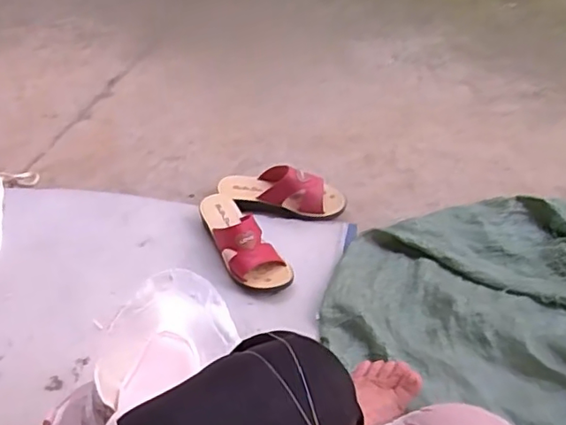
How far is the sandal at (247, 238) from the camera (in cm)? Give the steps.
Edge pixels: (206, 196), (276, 291)
True size ≈ 19.7 cm
Size in the image = √((276 − 206)² + (291 − 196)²) = 118 px
Focal length ≈ 560 px
Depth = focal length × true size / size in the image = 560 × 19.7 / 118 = 93.5 cm
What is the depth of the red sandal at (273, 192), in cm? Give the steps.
Edge pixels: (219, 182), (346, 204)
True size ≈ 23.5 cm
Size in the image = √((346 − 219)² + (204 − 182)²) = 129 px
Depth = focal length × true size / size in the image = 560 × 23.5 / 129 = 102.0 cm
